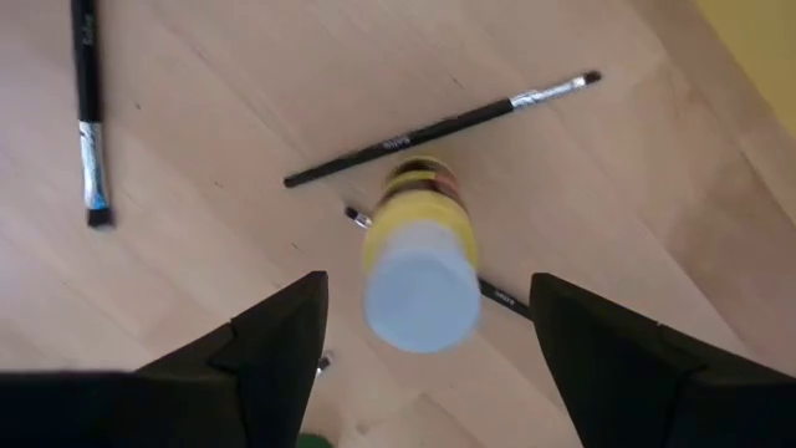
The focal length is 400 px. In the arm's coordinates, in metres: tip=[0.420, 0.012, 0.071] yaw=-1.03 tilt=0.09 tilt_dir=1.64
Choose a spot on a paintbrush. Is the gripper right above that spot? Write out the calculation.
Paintbrush: pixel (438, 128)
Spot straight below the gripper: (435, 289)
Offset right in the image ≈ 0.001 m
Offset up in the image ≈ 0.035 m
Image right, in the arm's axes = (cos(yaw), sin(yaw)) = (cos(-1.03), sin(-1.03)) = (0.515, -0.857)
Image up, in the arm's axes = (-sin(yaw), cos(yaw)) = (0.857, 0.515)
Move = offset right · image right + offset up · image up = 0.001 · (0.515, -0.857) + 0.035 · (0.857, 0.515) = (0.031, 0.017) m
Goal = tip + move = (0.420, 0.012) + (0.031, 0.017) = (0.451, 0.029) m
Length of the move = √(0.031² + 0.017²) = 0.035 m
Lined up (within 0.02 m)? 0.035 ≥ 0.02, so no
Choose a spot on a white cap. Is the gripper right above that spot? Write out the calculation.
White cap: pixel (421, 276)
Spot straight below the gripper: (435, 289)
Offset right in the image ≈ -0.003 m
Offset up in the image ≈ 0.012 m
Image right, in the arm's axes = (cos(yaw), sin(yaw)) = (cos(-1.03), sin(-1.03)) = (0.515, -0.857)
Image up, in the arm's axes = (-sin(yaw), cos(yaw)) = (0.857, 0.515)
Move = offset right · image right + offset up · image up = -0.003 · (0.515, -0.857) + 0.012 · (0.857, 0.515) = (0.009, 0.009) m
Goal = tip + move = (0.420, 0.012) + (0.009, 0.009) = (0.429, 0.021) m
Length of the move = √(0.009² + 0.009²) = 0.013 m
Lined up (within 0.02 m)? 0.013 < 0.02, so yes
